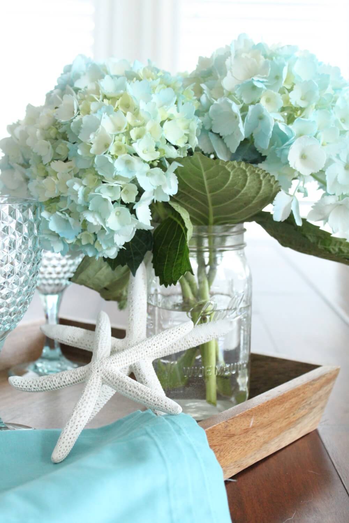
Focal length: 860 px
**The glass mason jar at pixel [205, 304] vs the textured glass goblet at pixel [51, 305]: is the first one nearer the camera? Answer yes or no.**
yes

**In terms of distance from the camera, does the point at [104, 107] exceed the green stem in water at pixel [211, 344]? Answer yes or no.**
no

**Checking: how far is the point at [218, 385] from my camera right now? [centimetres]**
about 77.2 cm

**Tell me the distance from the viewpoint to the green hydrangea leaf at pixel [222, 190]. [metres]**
about 0.695 m

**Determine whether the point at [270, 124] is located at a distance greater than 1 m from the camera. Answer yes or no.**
no

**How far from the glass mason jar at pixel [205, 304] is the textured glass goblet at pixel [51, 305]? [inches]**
about 9.3 in

